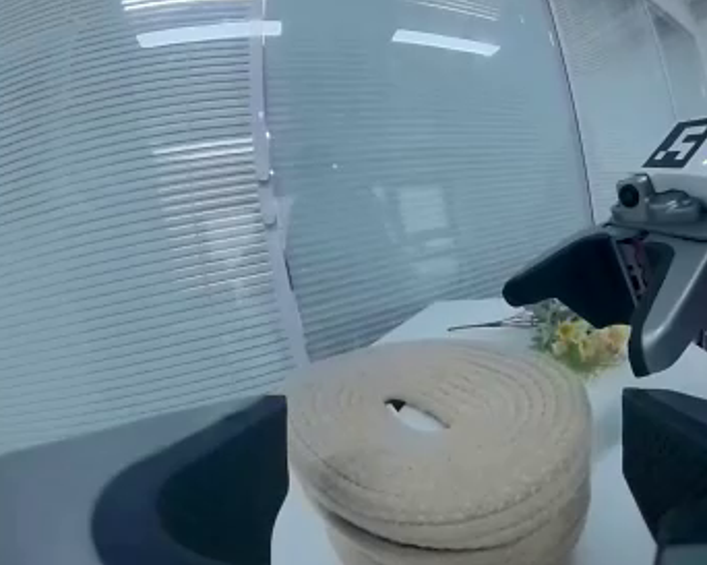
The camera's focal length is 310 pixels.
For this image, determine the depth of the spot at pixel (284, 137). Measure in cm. ~71.9 centimeters
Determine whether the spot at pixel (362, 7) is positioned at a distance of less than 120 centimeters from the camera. Yes
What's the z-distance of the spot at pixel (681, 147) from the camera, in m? ~0.114 meters
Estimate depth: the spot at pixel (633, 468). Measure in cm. ~7.2 centimeters
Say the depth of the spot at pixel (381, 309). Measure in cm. ~80.6 centimeters
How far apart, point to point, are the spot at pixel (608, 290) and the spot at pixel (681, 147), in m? ~0.128 meters
